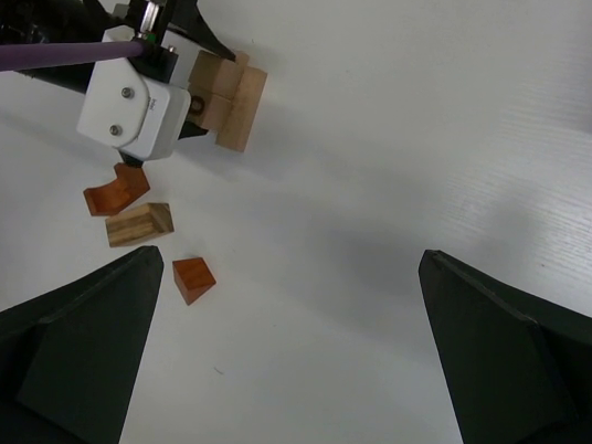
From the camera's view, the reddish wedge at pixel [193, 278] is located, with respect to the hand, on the left.
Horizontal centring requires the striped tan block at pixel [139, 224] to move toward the right.
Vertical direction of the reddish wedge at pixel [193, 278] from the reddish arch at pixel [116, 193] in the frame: down
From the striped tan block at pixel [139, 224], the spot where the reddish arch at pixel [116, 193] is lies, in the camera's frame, 38 mm left, 30 mm up and 37 mm forward.
